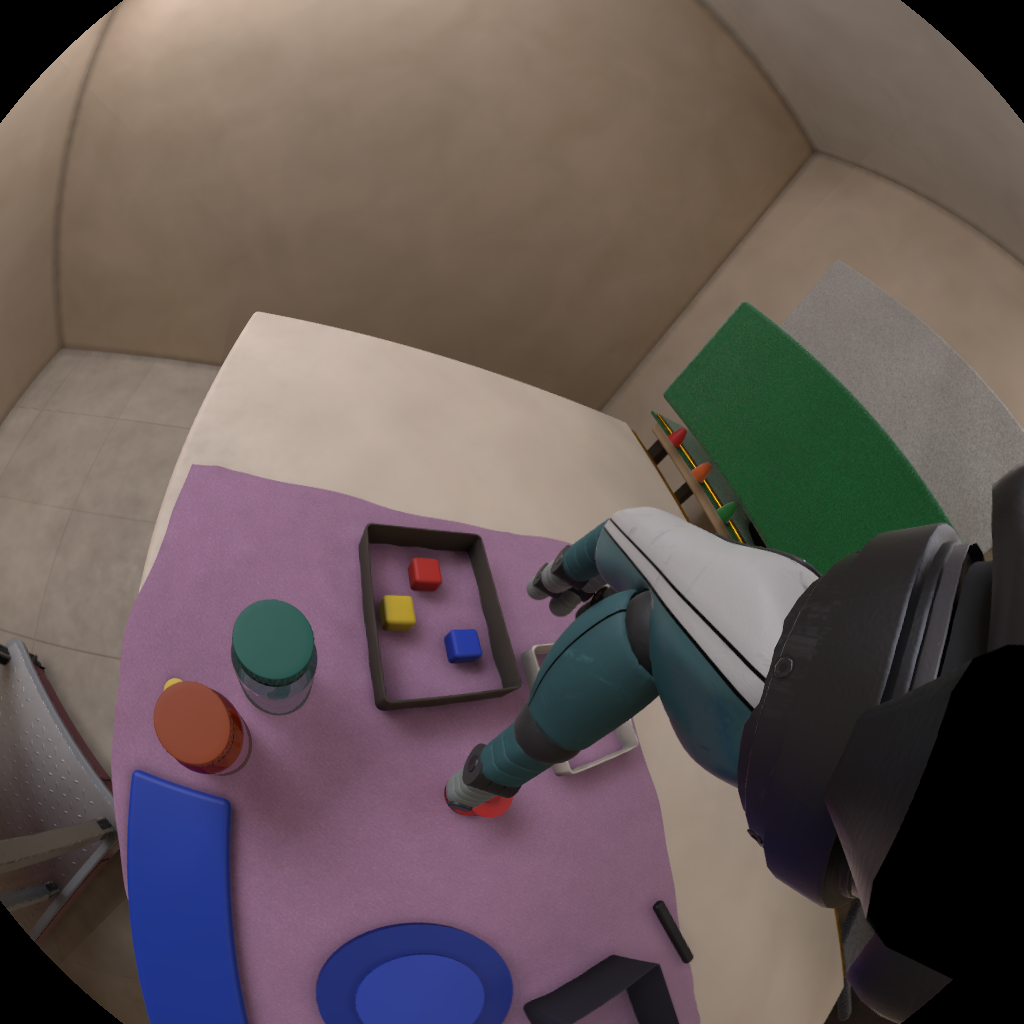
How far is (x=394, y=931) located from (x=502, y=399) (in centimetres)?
91.5

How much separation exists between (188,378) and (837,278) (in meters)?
2.832

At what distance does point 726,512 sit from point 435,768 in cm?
91.9

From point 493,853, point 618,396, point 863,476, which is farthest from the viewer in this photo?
point 618,396

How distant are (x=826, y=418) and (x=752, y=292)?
4.011 feet

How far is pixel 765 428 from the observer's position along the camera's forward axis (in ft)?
2.705

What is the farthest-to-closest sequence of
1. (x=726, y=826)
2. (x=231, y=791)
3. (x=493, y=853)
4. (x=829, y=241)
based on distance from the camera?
(x=829, y=241) → (x=726, y=826) → (x=493, y=853) → (x=231, y=791)

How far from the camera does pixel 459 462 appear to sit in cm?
63.3

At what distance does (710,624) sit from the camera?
0.061 metres

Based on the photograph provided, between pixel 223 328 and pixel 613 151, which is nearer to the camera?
pixel 613 151

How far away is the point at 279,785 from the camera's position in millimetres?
233

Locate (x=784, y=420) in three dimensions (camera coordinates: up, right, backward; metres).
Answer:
(0.227, 0.677, -0.779)

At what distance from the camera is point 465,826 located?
0.289 m

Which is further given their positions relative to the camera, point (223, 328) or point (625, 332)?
point (625, 332)

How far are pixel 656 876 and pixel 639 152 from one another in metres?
2.129

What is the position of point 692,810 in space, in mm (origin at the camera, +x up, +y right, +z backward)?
(-441, 267, -409)

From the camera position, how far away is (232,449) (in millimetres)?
412

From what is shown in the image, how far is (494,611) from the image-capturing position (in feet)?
1.447

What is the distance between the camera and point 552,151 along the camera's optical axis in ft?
3.386

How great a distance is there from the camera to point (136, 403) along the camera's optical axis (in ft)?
3.265

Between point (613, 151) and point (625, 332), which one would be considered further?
point (625, 332)

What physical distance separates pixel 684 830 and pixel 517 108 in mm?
1995

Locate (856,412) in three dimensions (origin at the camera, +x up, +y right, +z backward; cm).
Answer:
(22.7, 78.4, -61.5)
